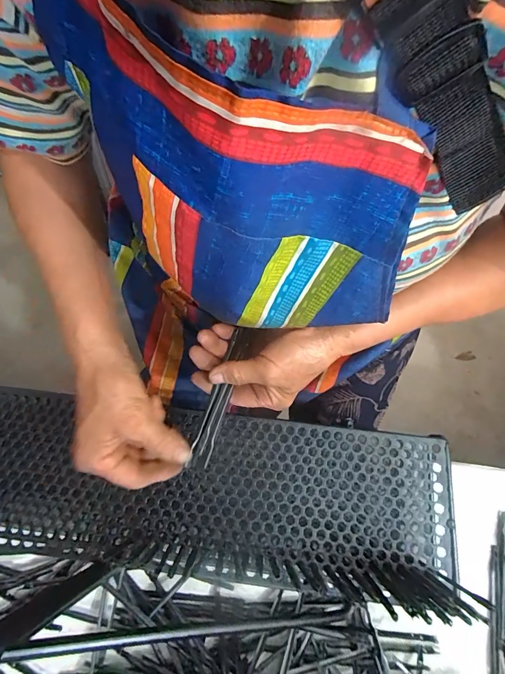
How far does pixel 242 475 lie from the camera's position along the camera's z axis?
33.1 cm

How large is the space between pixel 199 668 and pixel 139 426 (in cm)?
26.6

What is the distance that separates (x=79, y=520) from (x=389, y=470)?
11.51 inches

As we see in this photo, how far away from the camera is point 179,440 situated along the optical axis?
28.3 centimetres

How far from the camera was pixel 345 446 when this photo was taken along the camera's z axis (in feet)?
1.112

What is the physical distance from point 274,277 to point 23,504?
0.315 meters

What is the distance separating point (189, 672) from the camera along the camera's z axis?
1.095 ft

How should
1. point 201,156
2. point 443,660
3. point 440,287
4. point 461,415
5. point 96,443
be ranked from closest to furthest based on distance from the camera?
point 201,156 < point 96,443 < point 440,287 < point 443,660 < point 461,415

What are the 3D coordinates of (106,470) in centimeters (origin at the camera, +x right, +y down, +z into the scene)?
(-11.3, 10.3, 26.8)

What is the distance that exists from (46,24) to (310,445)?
13.74 inches

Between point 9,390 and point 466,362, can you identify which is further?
point 466,362

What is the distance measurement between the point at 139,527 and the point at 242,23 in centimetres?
36.4

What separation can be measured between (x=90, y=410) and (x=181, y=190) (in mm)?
174

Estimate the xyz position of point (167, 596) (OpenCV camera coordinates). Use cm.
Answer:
(-8.8, 26.7, 35.5)

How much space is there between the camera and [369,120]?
0.151 meters

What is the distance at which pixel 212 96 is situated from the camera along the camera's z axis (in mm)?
134

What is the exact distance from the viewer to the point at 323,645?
1.136ft

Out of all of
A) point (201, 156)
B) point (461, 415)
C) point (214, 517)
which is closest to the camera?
point (201, 156)

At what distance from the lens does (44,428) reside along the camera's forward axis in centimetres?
34.8

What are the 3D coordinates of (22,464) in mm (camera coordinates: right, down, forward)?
(-224, 124, 336)

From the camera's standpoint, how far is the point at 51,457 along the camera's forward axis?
33.7cm

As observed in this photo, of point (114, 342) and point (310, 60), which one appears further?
point (114, 342)

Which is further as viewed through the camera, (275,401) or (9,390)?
(9,390)
